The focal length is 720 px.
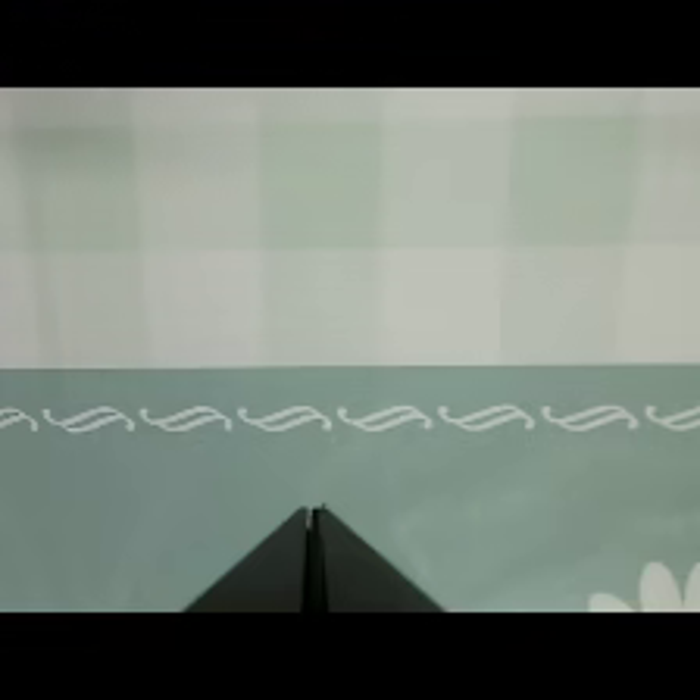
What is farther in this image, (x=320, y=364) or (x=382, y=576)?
(x=320, y=364)

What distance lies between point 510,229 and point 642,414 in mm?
83

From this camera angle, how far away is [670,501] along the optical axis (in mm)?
269

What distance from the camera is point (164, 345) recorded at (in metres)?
0.265

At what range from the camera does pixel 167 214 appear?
252 mm

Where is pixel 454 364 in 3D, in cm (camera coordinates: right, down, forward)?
(5.5, -0.9, 26.0)

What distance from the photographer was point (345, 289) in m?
0.255

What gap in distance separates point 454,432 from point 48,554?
16.9 centimetres

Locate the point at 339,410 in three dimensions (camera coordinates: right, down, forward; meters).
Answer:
(0.013, 0.008, 0.268)

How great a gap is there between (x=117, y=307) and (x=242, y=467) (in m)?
0.076

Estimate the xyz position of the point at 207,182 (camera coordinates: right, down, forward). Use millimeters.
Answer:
(-33, -72, 249)

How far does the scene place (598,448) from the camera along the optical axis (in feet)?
0.870

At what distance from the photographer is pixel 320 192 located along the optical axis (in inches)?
9.72

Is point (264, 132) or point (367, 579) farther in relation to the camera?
point (264, 132)

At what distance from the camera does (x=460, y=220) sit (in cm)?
24.7

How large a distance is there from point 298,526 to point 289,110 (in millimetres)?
141

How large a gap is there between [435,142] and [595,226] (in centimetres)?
6.2

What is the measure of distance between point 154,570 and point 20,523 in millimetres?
57

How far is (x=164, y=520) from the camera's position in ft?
0.931

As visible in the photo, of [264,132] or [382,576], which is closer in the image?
[382,576]

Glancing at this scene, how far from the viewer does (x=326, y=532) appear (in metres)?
0.175
